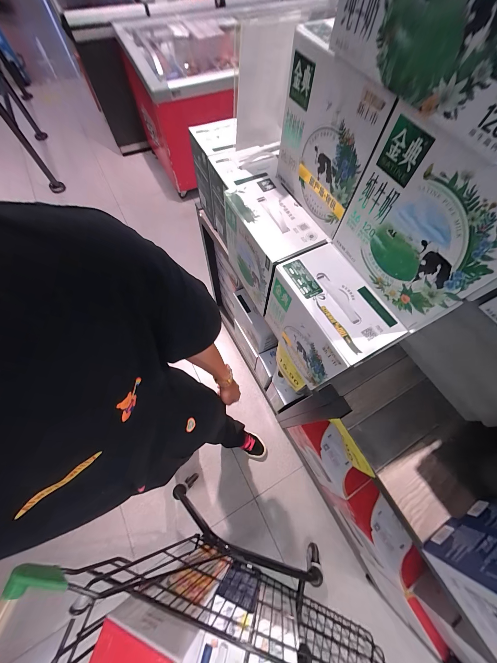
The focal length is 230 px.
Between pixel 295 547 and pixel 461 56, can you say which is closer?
pixel 461 56

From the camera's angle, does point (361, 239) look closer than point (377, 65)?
No

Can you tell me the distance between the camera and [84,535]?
100.0 centimetres

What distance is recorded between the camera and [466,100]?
22.8 centimetres

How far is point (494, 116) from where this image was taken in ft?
0.711

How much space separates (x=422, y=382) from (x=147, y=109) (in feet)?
6.949

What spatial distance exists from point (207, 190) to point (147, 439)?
65.6cm

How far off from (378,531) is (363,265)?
2.871 feet

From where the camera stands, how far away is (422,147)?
0.284 meters

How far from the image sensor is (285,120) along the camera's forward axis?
0.472 m

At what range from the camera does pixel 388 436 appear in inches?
21.64

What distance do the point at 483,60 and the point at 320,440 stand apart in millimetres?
928

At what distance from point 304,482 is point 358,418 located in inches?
32.51

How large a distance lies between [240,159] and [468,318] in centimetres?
61.3

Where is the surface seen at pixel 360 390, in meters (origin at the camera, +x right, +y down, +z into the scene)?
(0.281, 0.150, 0.590)

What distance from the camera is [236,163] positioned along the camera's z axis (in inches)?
22.80

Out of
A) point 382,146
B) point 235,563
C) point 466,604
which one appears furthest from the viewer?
point 235,563

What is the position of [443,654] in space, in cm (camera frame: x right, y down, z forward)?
(54.4, 90.4, 65.4)

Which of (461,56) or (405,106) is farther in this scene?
(405,106)

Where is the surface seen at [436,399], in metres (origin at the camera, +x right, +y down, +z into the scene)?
(0.469, 0.170, 0.583)

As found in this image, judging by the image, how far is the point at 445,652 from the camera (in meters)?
0.651

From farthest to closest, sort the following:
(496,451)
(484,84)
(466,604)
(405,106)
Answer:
1. (496,451)
2. (466,604)
3. (405,106)
4. (484,84)

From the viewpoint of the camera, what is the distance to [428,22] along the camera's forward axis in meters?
0.237
